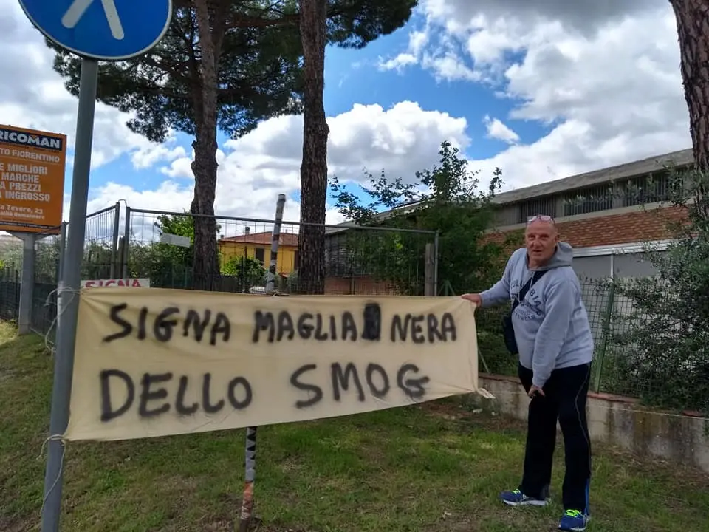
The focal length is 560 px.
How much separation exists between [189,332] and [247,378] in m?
0.41

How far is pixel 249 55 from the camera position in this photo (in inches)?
615

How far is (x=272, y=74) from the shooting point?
15797mm

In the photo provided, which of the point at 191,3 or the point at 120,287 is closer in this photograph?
the point at 120,287

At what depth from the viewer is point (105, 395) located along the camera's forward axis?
2670mm

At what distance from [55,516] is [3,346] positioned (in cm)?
876

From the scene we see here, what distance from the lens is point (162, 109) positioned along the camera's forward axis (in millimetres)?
17234

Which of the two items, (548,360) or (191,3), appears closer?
(548,360)

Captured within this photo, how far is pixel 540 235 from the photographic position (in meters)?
3.40

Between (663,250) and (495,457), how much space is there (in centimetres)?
227

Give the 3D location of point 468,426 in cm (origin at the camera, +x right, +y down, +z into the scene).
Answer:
(114, 161, 558)

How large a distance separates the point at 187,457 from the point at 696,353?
4055 millimetres

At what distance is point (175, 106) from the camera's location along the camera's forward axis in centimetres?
1702

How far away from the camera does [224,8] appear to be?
43.7 ft

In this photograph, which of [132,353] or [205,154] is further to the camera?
[205,154]

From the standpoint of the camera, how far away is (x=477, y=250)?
728 centimetres

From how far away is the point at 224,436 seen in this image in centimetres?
489

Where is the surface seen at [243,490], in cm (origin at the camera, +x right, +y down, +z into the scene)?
(-76, 152, 378)

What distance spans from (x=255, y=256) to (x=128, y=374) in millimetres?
4109

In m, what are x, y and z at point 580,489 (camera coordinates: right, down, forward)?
(1.35, 1.34, 3.33)

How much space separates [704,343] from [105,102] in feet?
53.3

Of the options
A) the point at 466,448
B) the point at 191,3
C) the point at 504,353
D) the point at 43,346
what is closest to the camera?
the point at 466,448

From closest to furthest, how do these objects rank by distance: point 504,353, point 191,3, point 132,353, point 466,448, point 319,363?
point 132,353, point 319,363, point 466,448, point 504,353, point 191,3
